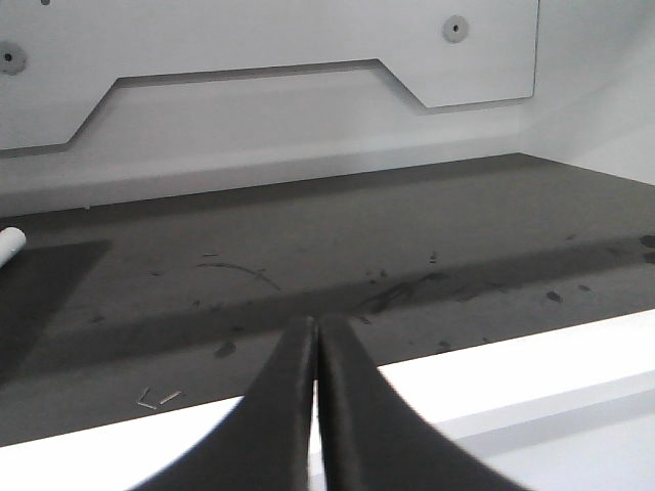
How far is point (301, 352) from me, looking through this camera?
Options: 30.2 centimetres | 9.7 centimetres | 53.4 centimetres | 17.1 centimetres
9.7 centimetres
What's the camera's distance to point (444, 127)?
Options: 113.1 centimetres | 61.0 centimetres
113.1 centimetres
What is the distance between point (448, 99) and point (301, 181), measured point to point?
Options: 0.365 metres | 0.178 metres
0.365 metres
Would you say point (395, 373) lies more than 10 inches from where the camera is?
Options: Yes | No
Yes
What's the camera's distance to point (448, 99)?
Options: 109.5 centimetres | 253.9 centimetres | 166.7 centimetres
109.5 centimetres
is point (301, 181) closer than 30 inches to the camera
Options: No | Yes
No
